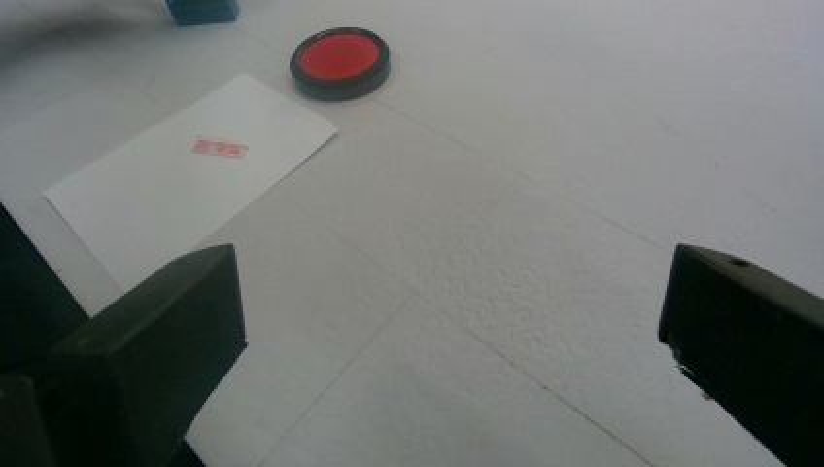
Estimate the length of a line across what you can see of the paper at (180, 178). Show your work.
Physical size ≈ 14.7 cm
Opposite edges: (83, 243), (296, 103)
Size in pixels = sqrt((296 - 83)^2 + (243 - 103)^2) = 255 px
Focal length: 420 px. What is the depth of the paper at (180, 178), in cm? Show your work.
Distance = focal length * physical size / size in pixels = 420 * 14.7 / 255 = 24.2 cm
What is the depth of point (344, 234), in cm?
22.0
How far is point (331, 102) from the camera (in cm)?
28.1
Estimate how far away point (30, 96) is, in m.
0.306
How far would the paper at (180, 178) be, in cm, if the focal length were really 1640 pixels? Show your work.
Distance = focal length * physical size / size in pixels = 1640 * 14.7 / 255 = 94.5 cm
